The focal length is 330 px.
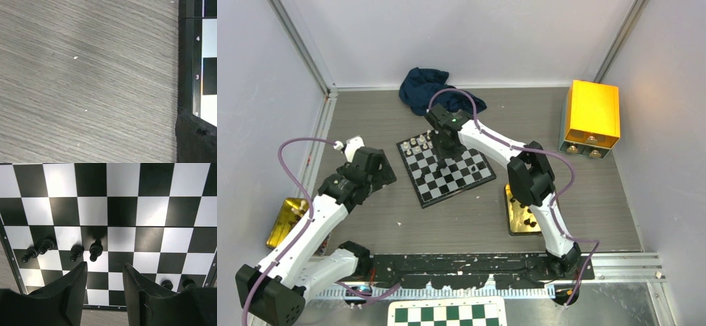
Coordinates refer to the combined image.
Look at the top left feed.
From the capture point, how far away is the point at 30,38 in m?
0.267

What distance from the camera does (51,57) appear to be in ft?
0.892

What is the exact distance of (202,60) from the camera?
0.281 m

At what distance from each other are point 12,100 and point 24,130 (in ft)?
0.091

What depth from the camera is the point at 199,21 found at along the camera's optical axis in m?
0.276

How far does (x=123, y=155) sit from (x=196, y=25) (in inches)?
4.96

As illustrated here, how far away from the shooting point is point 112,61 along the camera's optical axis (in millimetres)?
282

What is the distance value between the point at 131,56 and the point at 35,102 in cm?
9.0

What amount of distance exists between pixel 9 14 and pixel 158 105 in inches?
5.77

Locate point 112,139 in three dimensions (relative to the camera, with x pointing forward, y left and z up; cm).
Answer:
(29.1, -0.3, -5.0)

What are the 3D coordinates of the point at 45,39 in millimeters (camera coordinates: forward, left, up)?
(269, 52, 34)

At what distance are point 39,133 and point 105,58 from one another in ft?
0.274

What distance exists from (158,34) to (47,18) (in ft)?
0.308

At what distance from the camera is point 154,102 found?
0.964 ft

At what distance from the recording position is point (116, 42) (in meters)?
0.281

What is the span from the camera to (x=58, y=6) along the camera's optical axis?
0.268 meters

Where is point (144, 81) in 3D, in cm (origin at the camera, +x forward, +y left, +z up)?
(29.0, -3.1, 0.0)

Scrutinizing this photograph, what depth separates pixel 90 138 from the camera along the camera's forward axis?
287 millimetres
